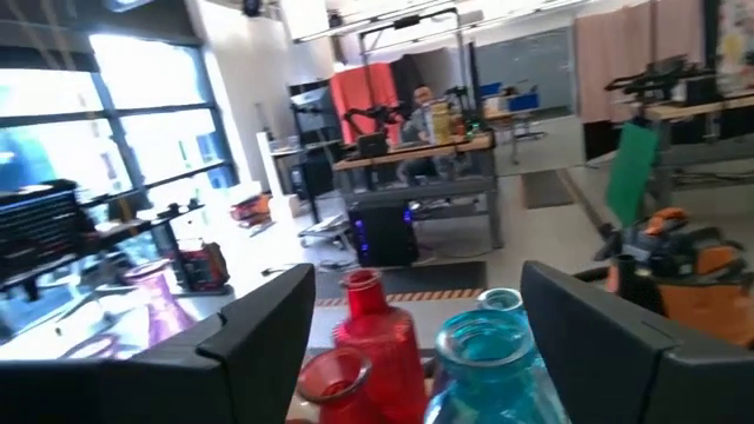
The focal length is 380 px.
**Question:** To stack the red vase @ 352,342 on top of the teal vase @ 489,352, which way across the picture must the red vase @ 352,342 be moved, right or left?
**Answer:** right

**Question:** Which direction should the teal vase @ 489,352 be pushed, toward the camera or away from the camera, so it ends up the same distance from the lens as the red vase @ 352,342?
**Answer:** away from the camera

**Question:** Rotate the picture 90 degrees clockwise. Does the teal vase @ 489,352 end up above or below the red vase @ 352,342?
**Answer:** below

